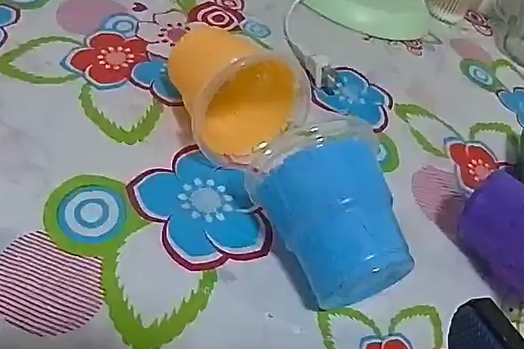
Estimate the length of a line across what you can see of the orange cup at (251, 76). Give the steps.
True size ~ 7.0 cm
Edges: (185, 105), (293, 59)
Size in pixels = sqrt((293 - 185)**2 + (105 - 59)**2) = 117 px
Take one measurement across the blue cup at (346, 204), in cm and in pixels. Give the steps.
True size ~ 5.9 cm
Edges: (280, 238), (386, 185)
Size in pixels = sqrt((386 - 280)**2 + (238 - 185)**2) = 119 px
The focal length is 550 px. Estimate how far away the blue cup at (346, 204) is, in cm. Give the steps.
Depth = focal length * true size / size in pixels = 550 * 5.9 / 119 = 27.3 cm
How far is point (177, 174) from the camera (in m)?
0.325
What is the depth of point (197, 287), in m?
0.268
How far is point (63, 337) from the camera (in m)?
0.230
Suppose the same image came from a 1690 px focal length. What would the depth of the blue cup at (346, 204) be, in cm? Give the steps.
Depth = focal length * true size / size in pixels = 1690 * 5.9 / 119 = 83.8 cm
